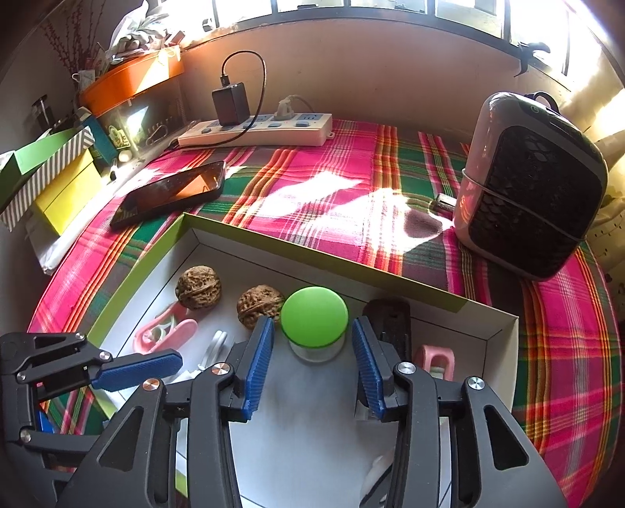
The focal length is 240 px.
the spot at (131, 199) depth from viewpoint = 25 centimetres
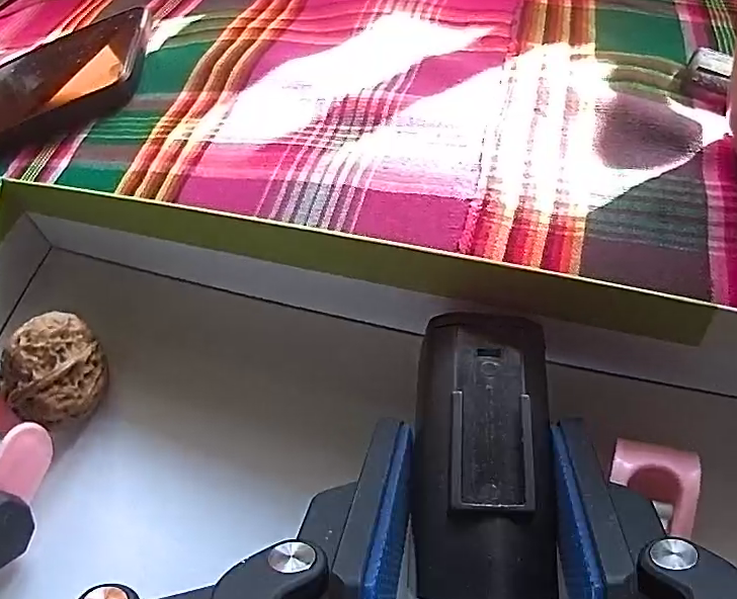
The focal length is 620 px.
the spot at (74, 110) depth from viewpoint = 24 centimetres
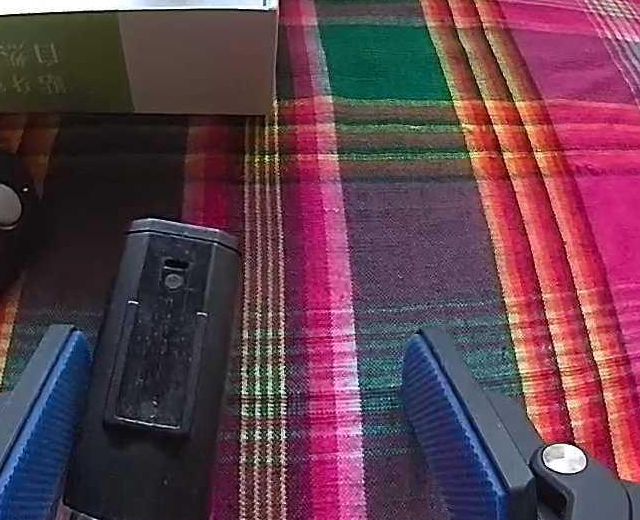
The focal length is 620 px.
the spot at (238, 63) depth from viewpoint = 14 centimetres
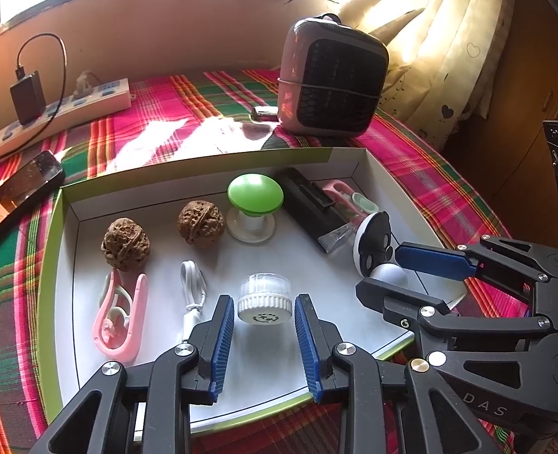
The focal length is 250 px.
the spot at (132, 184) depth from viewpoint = 14 centimetres
